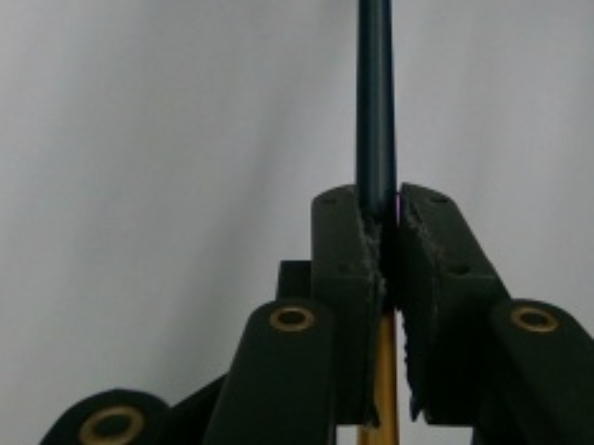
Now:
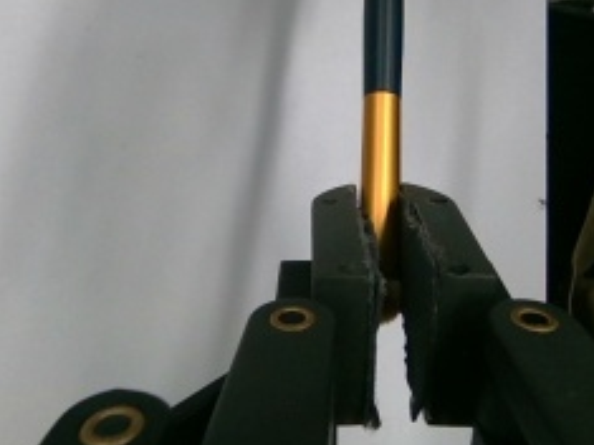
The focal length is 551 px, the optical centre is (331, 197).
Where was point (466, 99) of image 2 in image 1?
[561, 114]
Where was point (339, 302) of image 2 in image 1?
on the gripper
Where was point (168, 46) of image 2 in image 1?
[289, 33]
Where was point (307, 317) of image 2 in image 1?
on the gripper
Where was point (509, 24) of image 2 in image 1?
out of view
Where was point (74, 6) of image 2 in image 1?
out of view
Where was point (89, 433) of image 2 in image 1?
on the gripper
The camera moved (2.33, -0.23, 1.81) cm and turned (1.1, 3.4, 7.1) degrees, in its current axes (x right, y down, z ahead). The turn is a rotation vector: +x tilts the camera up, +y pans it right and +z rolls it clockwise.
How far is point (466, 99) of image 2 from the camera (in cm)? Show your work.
In image 1: (561, 114)
Lens distortion: small
With the camera's turn undone = (561, 114) rotated by (-1.1, -3.4, -7.1) degrees = (512, 101)
Shift in x = 512 - 466 = 46 px
Pixels from centre = 512 - 331 = 181 px
Depth = (focal length · move right - pixels from centre · move ahead) / shift = (551 · 2.33 - 181 · 1.81) / 46 = (1283.83 - 327.61) / 46 = 956.22 / 46 = 20.8 cm
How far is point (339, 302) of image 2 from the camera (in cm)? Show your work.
In image 1: it moves with the camera, so can't triangulate
Depth by eye ≈ 7.9 cm
